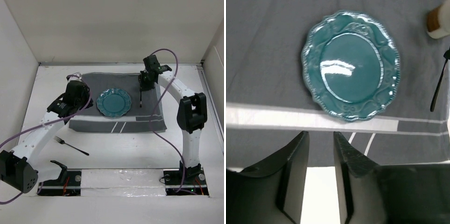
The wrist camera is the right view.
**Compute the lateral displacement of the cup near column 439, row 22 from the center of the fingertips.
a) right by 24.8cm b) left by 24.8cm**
a

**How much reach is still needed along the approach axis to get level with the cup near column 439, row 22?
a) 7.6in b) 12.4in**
b

